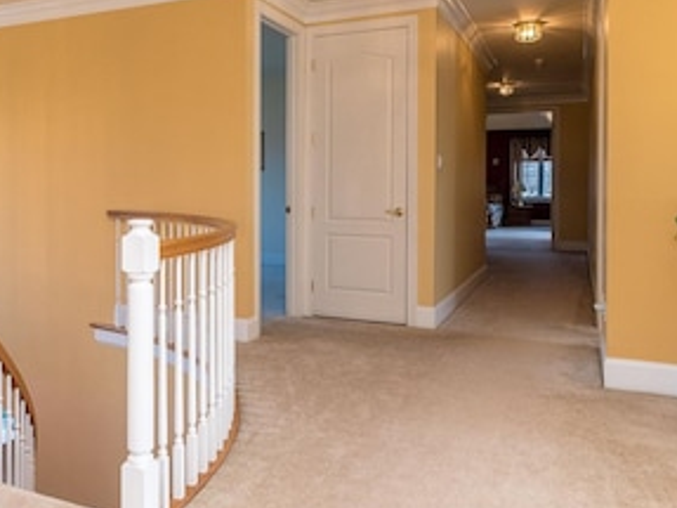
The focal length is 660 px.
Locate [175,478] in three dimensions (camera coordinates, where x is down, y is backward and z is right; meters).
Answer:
(0.80, -2.41, -0.60)

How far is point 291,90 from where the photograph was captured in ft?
17.1

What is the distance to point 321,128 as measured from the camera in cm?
526

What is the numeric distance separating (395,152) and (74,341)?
2880 mm

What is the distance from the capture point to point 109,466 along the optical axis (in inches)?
186

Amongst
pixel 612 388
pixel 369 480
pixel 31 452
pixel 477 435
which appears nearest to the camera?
pixel 369 480

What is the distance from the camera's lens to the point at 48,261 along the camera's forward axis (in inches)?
200

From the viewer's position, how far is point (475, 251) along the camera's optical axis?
7.39 meters

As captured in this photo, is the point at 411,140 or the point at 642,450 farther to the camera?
the point at 411,140

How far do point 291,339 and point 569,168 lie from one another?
771cm

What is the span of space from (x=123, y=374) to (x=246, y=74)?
2.27m

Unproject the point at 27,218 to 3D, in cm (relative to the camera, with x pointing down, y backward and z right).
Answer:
(-29, -514, -258)

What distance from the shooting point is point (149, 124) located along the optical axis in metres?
4.64

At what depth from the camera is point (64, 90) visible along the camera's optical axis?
16.0ft

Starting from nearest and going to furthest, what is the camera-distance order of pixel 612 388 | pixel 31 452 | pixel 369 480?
pixel 369 480 < pixel 612 388 < pixel 31 452

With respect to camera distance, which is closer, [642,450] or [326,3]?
[642,450]

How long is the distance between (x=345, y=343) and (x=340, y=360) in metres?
0.40

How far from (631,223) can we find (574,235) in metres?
7.57

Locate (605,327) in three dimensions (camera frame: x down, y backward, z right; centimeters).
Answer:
(38, -406, 144)

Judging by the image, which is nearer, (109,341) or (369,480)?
(369,480)

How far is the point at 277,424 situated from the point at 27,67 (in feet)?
12.2

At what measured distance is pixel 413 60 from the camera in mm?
4991

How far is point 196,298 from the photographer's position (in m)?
2.60
